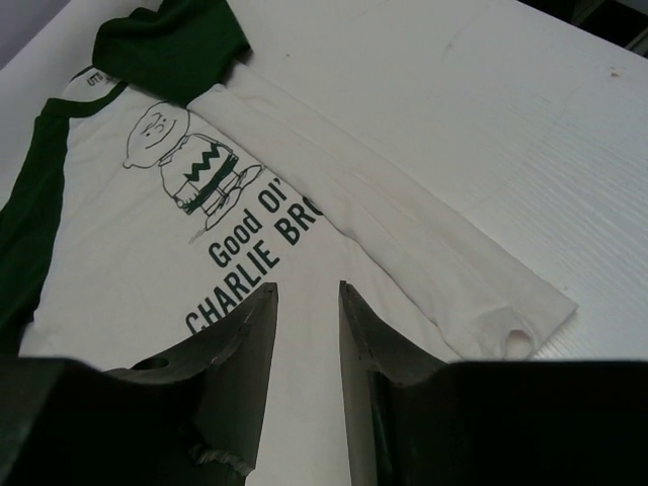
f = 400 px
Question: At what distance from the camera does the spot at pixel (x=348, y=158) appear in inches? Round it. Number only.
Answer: 14

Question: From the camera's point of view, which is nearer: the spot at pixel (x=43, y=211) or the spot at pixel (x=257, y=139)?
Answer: spot at pixel (x=257, y=139)

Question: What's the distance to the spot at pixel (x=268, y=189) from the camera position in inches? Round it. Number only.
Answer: 15

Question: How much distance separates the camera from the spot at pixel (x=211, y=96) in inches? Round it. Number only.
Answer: 17

